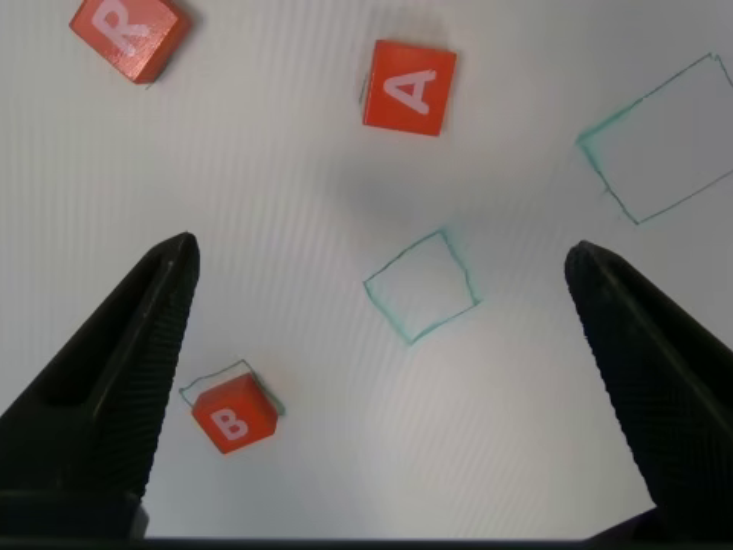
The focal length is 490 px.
To pick up the empty green rectangle, how wide is it across? Tell me briefly.
4.3 centimeters wide.
How far from the empty green rectangle at (423, 286) is the block at (411, 87)? Tell me briefly.
About 8.7 centimeters.
From this vantage point, how far off is the table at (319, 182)? Tell me briefly.
20.7 centimeters, roughly.
